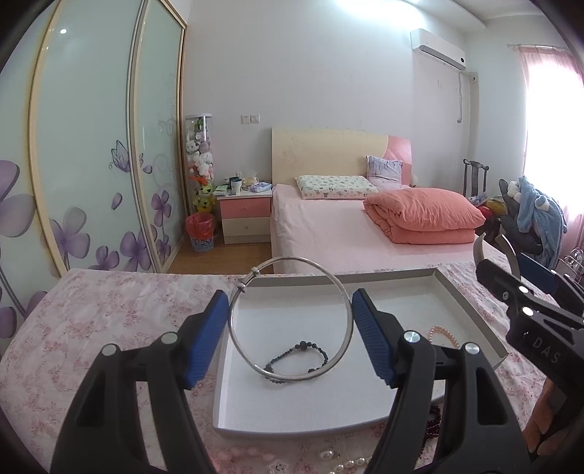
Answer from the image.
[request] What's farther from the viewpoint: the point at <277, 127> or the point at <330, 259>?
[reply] point at <277, 127>
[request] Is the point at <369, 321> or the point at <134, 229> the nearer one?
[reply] point at <369, 321>
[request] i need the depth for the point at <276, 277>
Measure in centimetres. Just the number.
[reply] 31.0
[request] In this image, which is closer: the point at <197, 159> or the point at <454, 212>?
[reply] point at <454, 212>
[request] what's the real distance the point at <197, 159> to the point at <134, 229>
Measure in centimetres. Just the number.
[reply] 89.4
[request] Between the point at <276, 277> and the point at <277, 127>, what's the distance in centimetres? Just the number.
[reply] 192.7
